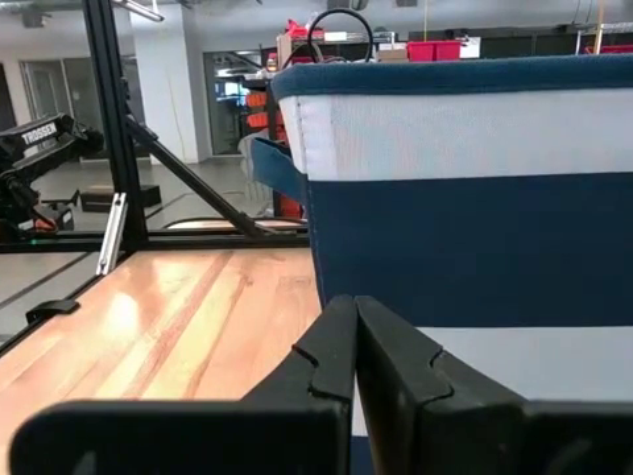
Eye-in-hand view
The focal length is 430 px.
Seen from the camera, the spot at (x=361, y=335) lies at a depth of 8.5 cm.
The depth offset of the spot at (x=409, y=199) relative to the spot at (x=467, y=368) is 7.7 cm.
Checking the spot at (x=497, y=21) against the spot at (x=239, y=297), the one with less depth is the spot at (x=239, y=297).
A straight line from the spot at (x=239, y=297) to the spot at (x=361, y=335) would be 48.9 cm long.
